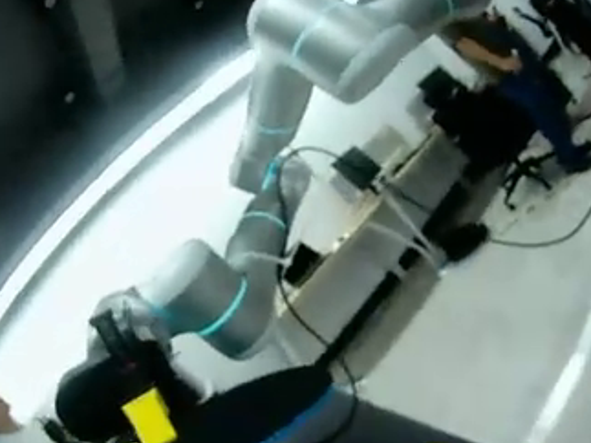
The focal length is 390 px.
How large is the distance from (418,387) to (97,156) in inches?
119.34

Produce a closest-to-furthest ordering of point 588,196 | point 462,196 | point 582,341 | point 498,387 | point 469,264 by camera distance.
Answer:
point 582,341
point 498,387
point 588,196
point 469,264
point 462,196

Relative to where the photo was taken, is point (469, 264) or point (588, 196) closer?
point (588, 196)

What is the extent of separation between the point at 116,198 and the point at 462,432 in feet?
10.449

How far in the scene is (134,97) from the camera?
126.47 inches

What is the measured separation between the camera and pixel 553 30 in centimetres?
457.7

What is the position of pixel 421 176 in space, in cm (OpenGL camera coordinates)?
(134.6, 52.0, -401.2)

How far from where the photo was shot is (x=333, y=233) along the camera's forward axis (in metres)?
3.520

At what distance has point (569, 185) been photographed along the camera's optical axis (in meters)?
2.245

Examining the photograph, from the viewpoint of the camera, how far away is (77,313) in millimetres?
2852

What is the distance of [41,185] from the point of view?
286.0cm

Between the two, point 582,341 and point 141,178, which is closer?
point 582,341

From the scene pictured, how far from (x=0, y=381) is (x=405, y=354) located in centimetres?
345.0

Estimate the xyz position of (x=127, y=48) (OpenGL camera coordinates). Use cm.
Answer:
(-143.1, 160.5, -296.3)

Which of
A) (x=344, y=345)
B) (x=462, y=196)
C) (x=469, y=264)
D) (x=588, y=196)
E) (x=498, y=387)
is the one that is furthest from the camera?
(x=462, y=196)

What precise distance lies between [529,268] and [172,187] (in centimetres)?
287.8

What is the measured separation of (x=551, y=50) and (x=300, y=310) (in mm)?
5580

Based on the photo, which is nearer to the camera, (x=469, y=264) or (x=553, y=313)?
(x=553, y=313)

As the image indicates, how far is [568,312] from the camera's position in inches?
55.89

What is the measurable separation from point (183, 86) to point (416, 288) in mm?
2729

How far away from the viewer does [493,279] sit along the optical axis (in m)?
2.262

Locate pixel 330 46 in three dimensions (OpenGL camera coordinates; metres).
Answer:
(0.042, 0.214, -0.435)

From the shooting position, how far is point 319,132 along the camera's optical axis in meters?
3.848
